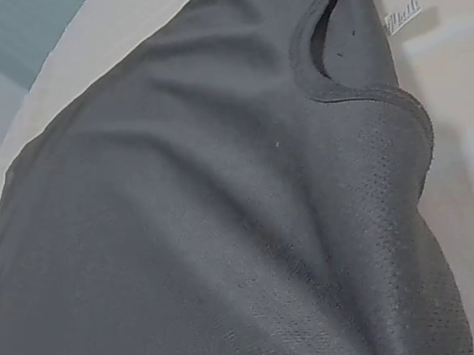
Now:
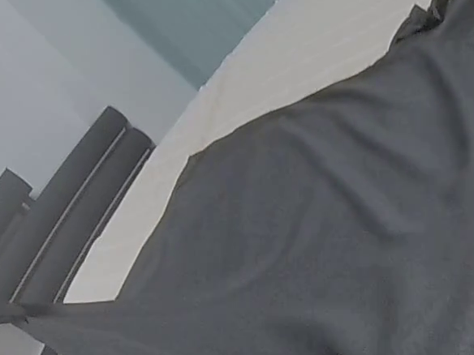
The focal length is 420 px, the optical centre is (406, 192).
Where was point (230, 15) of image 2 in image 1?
[57, 7]
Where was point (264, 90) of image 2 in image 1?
[80, 86]
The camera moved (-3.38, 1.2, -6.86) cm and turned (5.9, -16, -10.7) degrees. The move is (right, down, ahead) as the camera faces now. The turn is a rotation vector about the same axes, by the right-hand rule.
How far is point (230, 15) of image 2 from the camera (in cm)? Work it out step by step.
In image 1: (57, 7)
Lens distortion: too large to triangulate
Estimated depth ~ 207.3 cm
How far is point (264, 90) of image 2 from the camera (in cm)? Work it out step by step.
In image 1: (80, 86)
Lens distortion: too large to triangulate
Estimated depth ~ 68.7 cm
